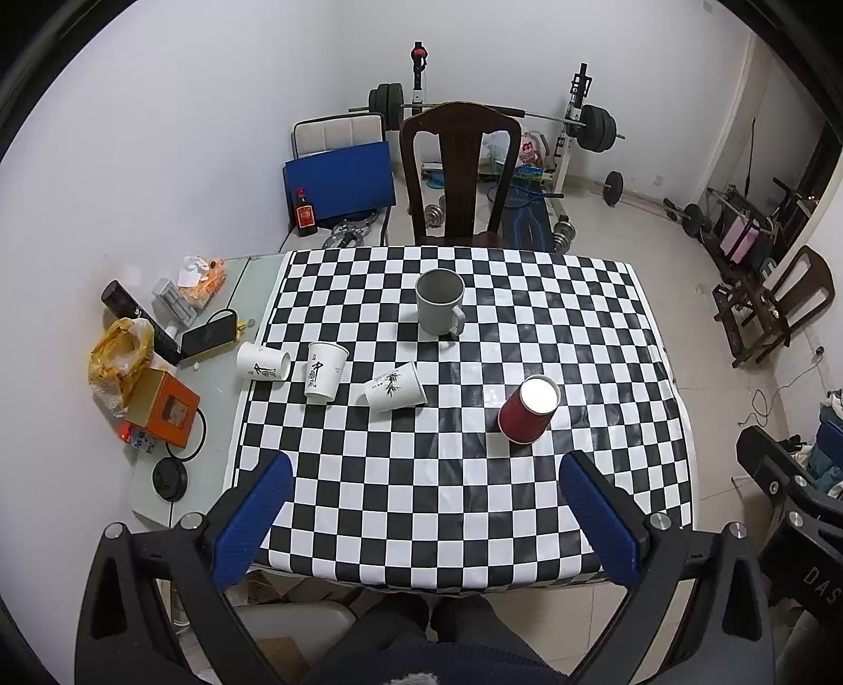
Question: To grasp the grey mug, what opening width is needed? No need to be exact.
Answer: Maybe 8 cm.

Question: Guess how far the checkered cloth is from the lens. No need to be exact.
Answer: 49 cm or so.

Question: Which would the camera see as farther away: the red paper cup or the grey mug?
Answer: The grey mug lies farther out.

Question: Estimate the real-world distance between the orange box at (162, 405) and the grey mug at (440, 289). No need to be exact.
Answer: Estimated: 59 cm.

